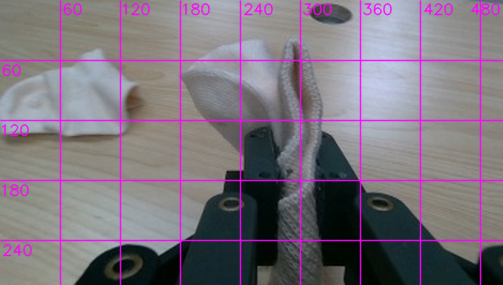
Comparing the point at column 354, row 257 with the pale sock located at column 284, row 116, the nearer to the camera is the point at column 354, row 257.
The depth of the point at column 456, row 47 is 31.9 centimeters.
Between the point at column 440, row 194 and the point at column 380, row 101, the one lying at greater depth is the point at column 380, row 101.
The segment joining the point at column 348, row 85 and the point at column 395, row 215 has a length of 23.4 centimeters.
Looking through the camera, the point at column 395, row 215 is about 6.6 centimeters away.
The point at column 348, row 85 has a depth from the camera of 28.2 centimeters.
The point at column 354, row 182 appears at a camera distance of 7.8 centimeters.
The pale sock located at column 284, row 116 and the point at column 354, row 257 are 5.3 centimeters apart.
